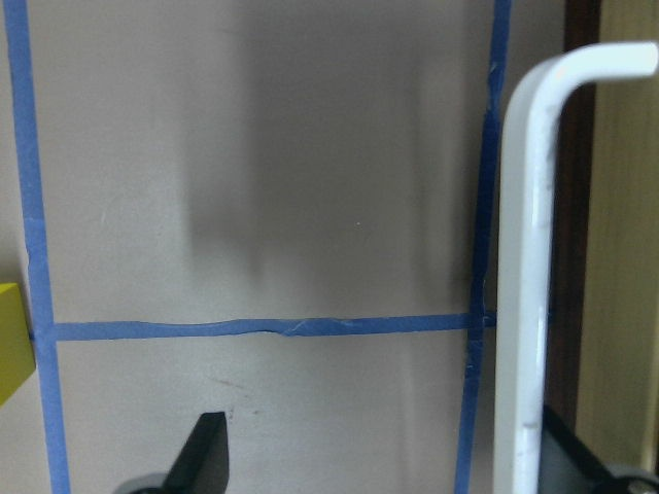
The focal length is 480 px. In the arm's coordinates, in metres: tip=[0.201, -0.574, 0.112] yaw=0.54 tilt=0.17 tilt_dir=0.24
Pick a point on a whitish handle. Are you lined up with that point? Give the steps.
Whitish handle: pixel (541, 95)
Going straight down, the gripper lands at: (320, 315)
Error right in the picture ~ 0.056 m
Error up in the picture ~ 0.105 m
Picture right, in the arm's axes = (cos(yaw), sin(yaw)) = (cos(0.54), sin(0.54)) = (0.858, 0.514)
Picture up, in the arm's axes = (-sin(yaw), cos(yaw)) = (-0.514, 0.858)
Move = error right * picture right + error up * picture up = 0.056 * (0.858, 0.514) + 0.105 * (-0.514, 0.858) = (-0.006, 0.119) m
Goal = tip + move = (0.201, -0.574) + (-0.006, 0.119) = (0.195, -0.455) m
Distance to move = sqrt((-0.006)**2 + 0.119**2) = 0.119 m
Lined up (within 0.02 m)? 0.119 >= 0.02, so no
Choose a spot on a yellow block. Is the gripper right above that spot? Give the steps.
Yellow block: pixel (16, 357)
Going straight down, the gripper lands at: (320, 315)
Error right in the picture ~ -0.155 m
Error up in the picture ~ -0.005 m
Picture right, in the arm's axes = (cos(yaw), sin(yaw)) = (cos(0.54), sin(0.54)) = (0.858, 0.514)
Picture up, in the arm's axes = (-sin(yaw), cos(yaw)) = (-0.514, 0.858)
Move = error right * picture right + error up * picture up = -0.155 * (0.858, 0.514) + (-0.005) * (-0.514, 0.858) = (-0.130, -0.084) m
Goal = tip + move = (0.201, -0.574) + (-0.130, -0.084) = (0.071, -0.658) m
Distance to move = sqrt((-0.130)**2 + (-0.084)**2) = 0.155 m
Lined up (within 0.02 m)? 0.155 >= 0.02, so no
